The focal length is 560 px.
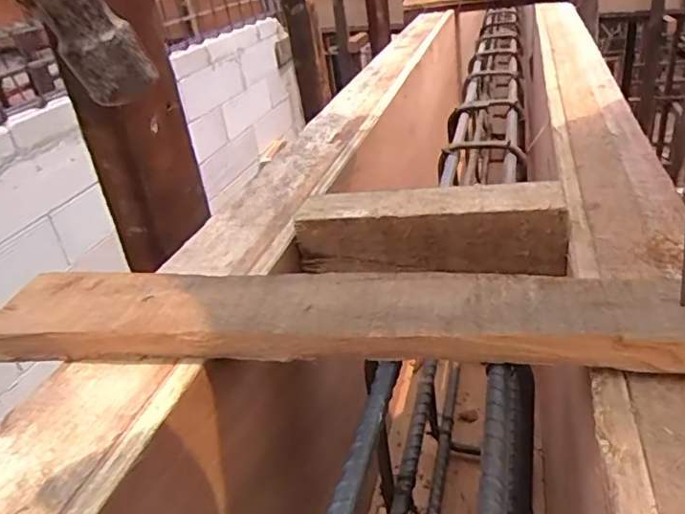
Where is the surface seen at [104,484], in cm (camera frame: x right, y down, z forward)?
(-7.6, 7.3, 19.6)

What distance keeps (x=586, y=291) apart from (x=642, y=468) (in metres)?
0.067

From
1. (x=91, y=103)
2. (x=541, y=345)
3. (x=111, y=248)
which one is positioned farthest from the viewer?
(x=111, y=248)

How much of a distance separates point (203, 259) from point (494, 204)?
162 millimetres

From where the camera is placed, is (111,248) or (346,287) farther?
(111,248)

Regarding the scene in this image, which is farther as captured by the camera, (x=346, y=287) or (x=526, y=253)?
(x=526, y=253)

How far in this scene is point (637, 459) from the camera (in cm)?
17.1

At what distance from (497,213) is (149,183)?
1.031 feet

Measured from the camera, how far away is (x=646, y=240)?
271 millimetres

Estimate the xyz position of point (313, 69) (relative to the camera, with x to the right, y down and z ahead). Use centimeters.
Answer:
(-4.9, -34.2, 100.9)

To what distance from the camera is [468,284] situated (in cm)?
22.5

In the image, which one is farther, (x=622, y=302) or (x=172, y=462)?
(x=172, y=462)

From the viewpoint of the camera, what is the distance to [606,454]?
0.176 m

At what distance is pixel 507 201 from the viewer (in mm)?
289

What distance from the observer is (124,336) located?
240 millimetres

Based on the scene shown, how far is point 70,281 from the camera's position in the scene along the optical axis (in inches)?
11.03

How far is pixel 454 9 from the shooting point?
103.6 cm

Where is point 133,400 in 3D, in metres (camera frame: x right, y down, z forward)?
(-0.078, 0.054, 0.228)

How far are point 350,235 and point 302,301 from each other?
0.086 metres

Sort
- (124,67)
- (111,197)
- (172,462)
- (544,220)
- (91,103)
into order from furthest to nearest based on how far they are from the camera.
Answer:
(111,197), (91,103), (544,220), (124,67), (172,462)

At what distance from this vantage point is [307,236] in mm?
322

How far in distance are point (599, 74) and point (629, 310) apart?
17.02 inches

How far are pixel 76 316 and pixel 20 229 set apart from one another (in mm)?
1701
